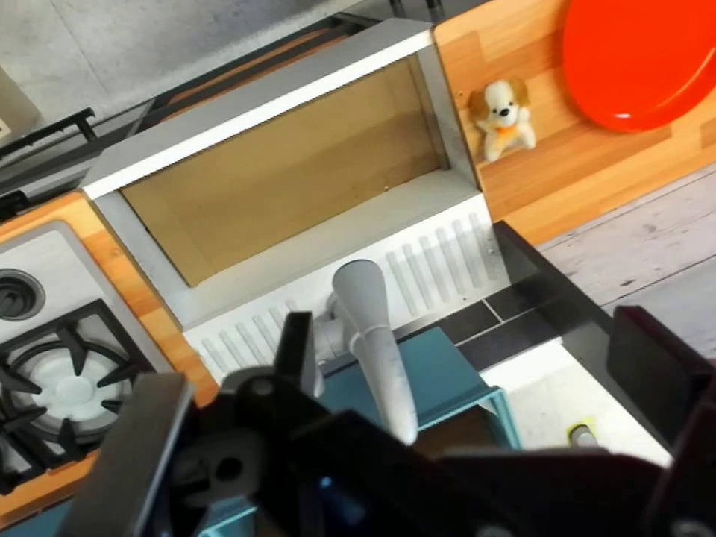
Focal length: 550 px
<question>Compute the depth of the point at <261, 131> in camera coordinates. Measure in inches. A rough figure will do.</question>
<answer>22 in</answer>
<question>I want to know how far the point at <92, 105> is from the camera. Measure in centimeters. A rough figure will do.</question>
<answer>96 cm</answer>
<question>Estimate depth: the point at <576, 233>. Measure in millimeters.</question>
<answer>563 mm</answer>
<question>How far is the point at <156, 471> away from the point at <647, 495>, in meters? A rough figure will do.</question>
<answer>0.08 m</answer>
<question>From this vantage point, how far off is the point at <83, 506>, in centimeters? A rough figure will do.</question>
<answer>8 cm</answer>
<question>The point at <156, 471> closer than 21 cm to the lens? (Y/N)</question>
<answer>Y</answer>
